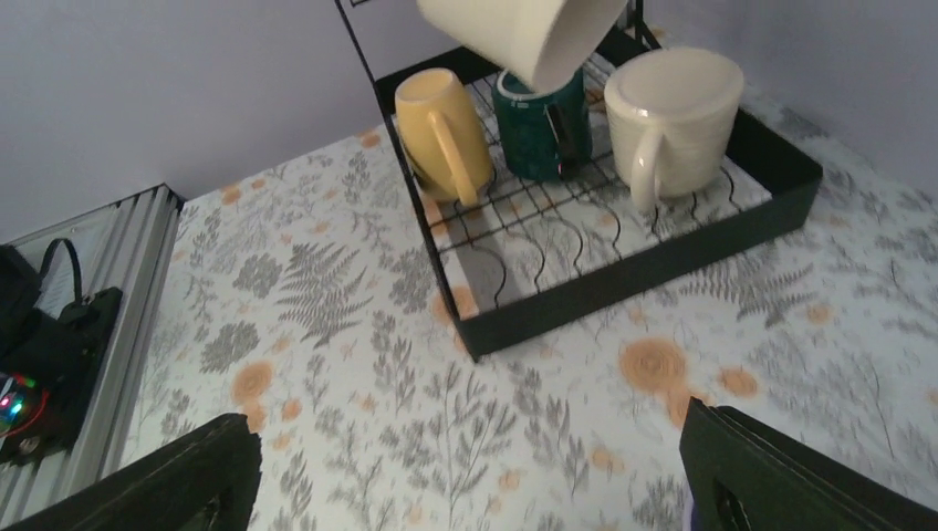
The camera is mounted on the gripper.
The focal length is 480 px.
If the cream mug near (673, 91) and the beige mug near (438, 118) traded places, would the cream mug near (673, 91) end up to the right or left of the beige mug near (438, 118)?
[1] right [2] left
[2] left
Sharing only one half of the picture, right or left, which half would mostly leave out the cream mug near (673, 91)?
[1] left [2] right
[1] left
